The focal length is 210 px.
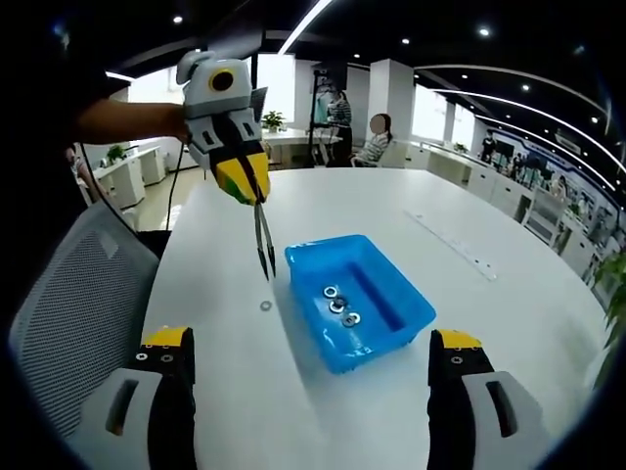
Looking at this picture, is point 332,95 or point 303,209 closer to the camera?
point 303,209

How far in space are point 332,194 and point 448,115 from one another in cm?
620.0

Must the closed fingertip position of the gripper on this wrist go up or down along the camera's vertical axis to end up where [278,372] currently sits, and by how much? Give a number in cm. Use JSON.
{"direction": "down", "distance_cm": 7.3}

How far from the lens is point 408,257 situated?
35.0 centimetres

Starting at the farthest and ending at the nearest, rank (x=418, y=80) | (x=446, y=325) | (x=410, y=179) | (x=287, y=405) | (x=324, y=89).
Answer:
(x=418, y=80) → (x=324, y=89) → (x=410, y=179) → (x=446, y=325) → (x=287, y=405)

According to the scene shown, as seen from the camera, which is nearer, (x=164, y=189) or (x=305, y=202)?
(x=305, y=202)

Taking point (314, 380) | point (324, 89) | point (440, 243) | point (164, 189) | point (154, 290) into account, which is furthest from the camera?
point (164, 189)

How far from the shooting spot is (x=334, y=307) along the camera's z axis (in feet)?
0.824

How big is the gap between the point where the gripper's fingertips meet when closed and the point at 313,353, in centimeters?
9.4

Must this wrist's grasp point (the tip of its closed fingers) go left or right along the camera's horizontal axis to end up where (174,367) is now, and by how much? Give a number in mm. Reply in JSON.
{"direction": "left", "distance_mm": 62}

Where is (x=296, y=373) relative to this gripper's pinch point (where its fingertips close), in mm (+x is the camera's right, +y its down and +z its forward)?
(-22, 73, 51)

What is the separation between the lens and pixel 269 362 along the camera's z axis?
0.607ft

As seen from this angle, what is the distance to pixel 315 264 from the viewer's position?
0.296 metres

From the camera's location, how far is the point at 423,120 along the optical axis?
4117 mm

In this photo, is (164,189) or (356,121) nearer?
(164,189)

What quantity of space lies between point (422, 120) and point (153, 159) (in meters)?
6.074

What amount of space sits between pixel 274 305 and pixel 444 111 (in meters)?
6.449

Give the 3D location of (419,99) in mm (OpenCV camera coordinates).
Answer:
(2593, -3475, 3775)

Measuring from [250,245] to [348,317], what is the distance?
0.216 meters

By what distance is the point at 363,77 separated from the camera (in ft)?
11.408

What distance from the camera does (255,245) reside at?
36.0 cm

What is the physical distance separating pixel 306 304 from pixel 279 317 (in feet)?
0.150

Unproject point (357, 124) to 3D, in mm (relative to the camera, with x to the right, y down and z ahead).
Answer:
(948, -2530, 4001)

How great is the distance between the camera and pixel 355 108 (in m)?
3.802

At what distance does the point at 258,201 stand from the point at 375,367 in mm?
202

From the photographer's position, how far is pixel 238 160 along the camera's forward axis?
0.178 metres

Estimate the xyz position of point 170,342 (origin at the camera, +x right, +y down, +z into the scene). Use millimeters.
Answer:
(-72, 51, 75)
